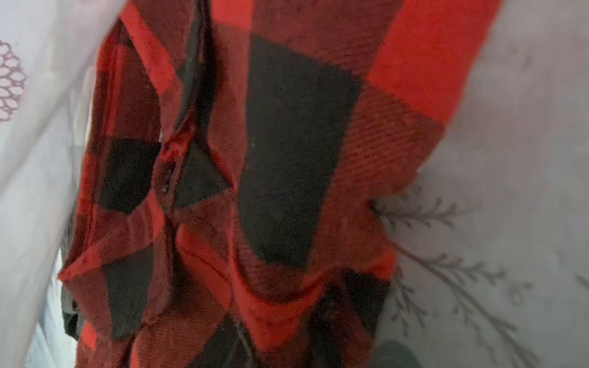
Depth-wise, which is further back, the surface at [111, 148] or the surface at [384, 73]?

the surface at [111, 148]

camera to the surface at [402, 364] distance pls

91mm

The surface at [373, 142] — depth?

68mm

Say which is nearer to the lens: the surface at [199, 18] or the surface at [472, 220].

the surface at [472, 220]

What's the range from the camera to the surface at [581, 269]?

65mm

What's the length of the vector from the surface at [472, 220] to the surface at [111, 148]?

163mm

